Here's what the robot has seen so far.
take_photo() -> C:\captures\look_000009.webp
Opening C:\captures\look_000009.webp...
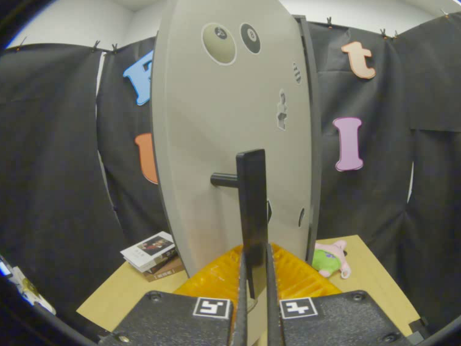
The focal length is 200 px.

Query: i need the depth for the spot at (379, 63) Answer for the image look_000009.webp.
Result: Approximately 72.3 cm.
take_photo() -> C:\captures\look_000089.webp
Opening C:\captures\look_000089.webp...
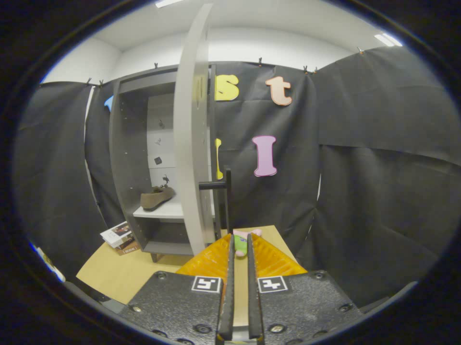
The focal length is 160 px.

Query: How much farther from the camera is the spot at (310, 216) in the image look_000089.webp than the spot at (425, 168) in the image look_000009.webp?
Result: 47.9 cm.
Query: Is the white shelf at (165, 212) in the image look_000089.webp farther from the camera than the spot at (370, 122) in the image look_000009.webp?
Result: No.
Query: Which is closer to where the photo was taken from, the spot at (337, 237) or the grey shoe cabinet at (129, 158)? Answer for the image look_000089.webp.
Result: The grey shoe cabinet at (129, 158).
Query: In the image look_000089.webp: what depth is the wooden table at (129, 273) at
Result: Approximately 47.0 cm.
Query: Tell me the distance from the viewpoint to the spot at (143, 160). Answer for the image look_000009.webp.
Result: Approximately 106.3 cm.
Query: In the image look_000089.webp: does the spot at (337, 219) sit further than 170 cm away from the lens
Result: No.
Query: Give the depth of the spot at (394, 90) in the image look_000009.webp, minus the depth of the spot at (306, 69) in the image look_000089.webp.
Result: -18.4 cm.
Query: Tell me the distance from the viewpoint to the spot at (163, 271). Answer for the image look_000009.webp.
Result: Approximately 68.4 cm.
